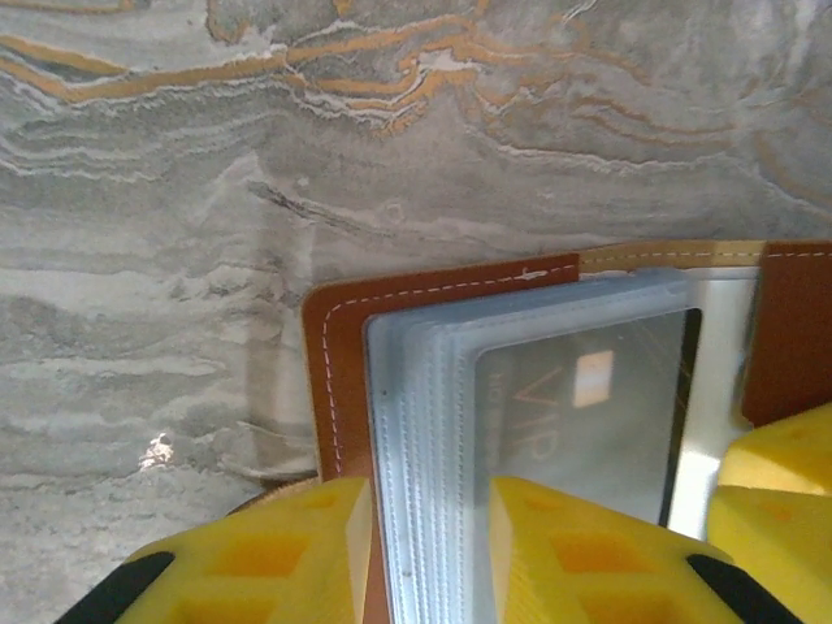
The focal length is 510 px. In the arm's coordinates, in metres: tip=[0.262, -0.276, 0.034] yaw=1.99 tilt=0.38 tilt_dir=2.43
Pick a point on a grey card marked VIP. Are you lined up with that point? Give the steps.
Grey card marked VIP: pixel (585, 403)
Spot straight below the gripper: (421, 490)
Gap right in the picture ≈ 0.033 m
Gap up in the picture ≈ 0.014 m
Picture right, in the arm's axes = (cos(yaw), sin(yaw)) = (cos(1.99), sin(1.99)) = (-0.407, 0.913)
Picture up, in the arm's axes = (-sin(yaw), cos(yaw)) = (-0.913, -0.407)
Move = gap right × picture right + gap up × picture up = 0.033 × (-0.407, 0.913) + 0.014 × (-0.913, -0.407) = (-0.026, 0.024) m
Target = tip + move = (0.262, -0.276) + (-0.026, 0.024) = (0.236, -0.252) m
Distance to move = √((-0.026)² + 0.024²) = 0.035 m
Lined up (within 0.02 m)? 0.035 ≥ 0.02, so no
